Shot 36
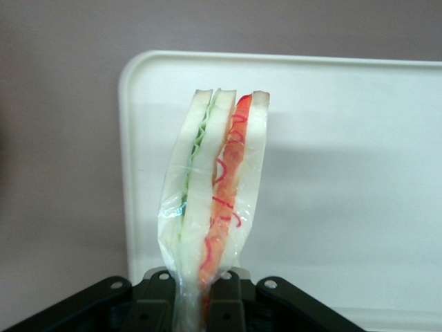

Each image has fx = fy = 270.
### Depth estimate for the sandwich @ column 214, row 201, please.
approx. 0.125 metres

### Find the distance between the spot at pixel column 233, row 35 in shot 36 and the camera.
approx. 0.226 metres

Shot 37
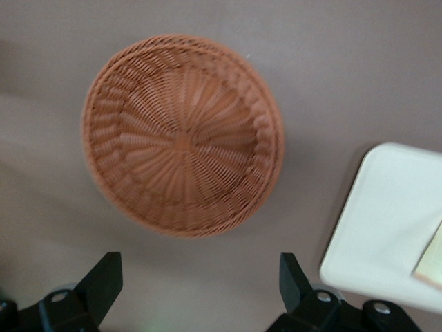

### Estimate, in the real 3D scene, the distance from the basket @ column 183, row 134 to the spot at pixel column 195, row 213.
approx. 0.130 metres

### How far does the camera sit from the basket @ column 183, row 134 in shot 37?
approx. 0.420 metres

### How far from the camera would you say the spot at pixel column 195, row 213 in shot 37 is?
approx. 0.447 metres

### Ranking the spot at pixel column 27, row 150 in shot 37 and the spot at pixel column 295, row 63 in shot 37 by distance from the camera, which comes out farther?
the spot at pixel column 27, row 150 in shot 37

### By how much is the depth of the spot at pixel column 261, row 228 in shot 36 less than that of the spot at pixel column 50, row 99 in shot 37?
0.169 metres

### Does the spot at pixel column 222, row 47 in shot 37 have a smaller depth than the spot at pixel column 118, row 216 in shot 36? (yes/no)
no

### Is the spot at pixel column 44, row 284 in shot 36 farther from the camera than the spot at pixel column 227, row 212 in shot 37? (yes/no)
no

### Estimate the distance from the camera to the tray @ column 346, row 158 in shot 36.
approx. 0.247 metres

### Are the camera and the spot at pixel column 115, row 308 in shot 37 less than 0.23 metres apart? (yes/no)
no

